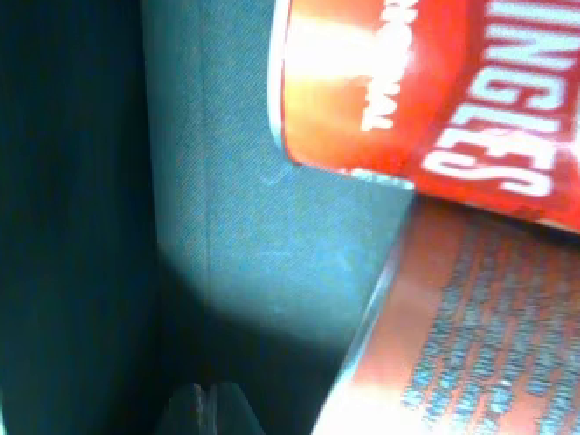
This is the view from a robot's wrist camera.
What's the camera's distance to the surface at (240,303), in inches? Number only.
7.3
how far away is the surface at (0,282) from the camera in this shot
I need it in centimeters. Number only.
11.6
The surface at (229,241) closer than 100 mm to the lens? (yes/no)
no
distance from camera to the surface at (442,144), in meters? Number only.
0.087
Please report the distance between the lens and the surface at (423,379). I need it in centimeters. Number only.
9.7
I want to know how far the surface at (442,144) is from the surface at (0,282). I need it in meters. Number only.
0.093
